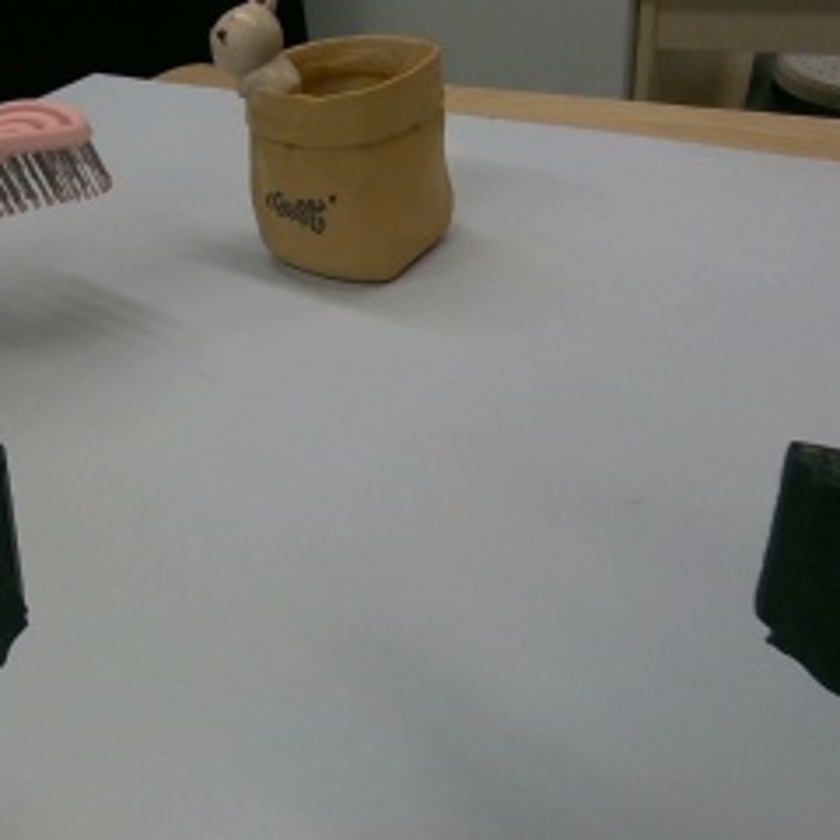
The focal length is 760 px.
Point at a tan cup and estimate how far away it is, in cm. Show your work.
Location: (351, 187)
Edges: (253, 157), (442, 157)
Apparent span = 442 - 253 = 189 px
True span ≈ 7.4 cm
Distance from the camera = focal length * true span / apparent span = 760 * 7.4 / 189 = 29.8 cm
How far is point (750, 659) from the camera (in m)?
0.163
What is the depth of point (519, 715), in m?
0.163
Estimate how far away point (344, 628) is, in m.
0.188
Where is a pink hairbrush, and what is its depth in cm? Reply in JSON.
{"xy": [5, 162], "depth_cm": 28.0}
